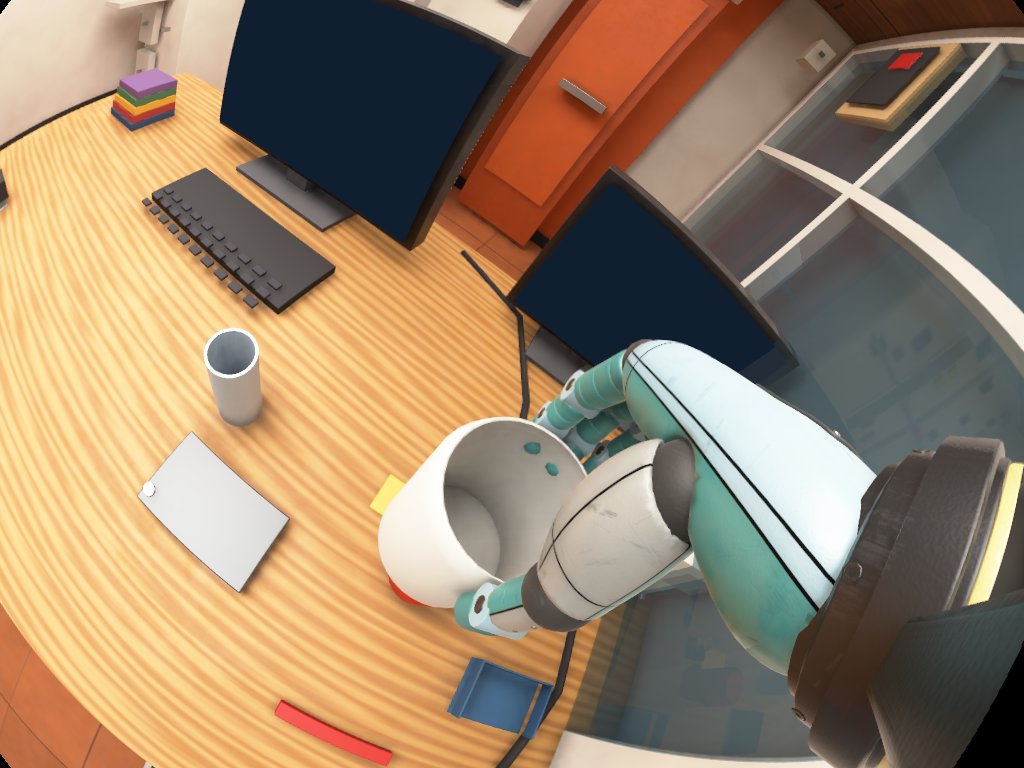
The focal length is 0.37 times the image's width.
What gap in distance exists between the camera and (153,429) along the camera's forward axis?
346 mm

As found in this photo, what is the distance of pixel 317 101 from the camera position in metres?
0.511

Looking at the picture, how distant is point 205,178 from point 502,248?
6.340ft

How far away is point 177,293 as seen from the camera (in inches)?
17.45

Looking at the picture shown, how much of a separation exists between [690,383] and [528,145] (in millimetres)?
2291

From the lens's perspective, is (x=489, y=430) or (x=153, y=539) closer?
(x=489, y=430)

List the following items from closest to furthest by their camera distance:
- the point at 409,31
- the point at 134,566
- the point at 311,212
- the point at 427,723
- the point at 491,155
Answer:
the point at 134,566 < the point at 427,723 < the point at 409,31 < the point at 311,212 < the point at 491,155

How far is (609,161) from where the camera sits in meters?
2.035

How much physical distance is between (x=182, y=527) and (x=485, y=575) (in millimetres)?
426

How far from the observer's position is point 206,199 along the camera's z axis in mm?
528

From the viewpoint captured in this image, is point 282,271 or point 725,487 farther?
point 282,271

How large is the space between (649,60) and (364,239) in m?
1.809

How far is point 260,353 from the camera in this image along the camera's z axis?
1.608ft

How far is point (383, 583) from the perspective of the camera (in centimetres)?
42.8

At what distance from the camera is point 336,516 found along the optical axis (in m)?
0.443

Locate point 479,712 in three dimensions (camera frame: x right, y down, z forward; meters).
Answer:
(-0.044, 0.446, 0.380)

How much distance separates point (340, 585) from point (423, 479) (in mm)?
359

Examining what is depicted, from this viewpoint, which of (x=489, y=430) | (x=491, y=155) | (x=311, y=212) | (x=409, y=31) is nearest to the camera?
(x=489, y=430)

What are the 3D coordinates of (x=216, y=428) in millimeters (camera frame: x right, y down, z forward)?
(-399, 60, 404)

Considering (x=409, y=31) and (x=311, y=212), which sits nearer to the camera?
(x=409, y=31)

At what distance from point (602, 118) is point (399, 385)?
6.294 ft

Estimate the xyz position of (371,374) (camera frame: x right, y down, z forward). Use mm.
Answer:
(-224, -15, 580)

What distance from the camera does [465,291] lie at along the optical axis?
2.609 feet
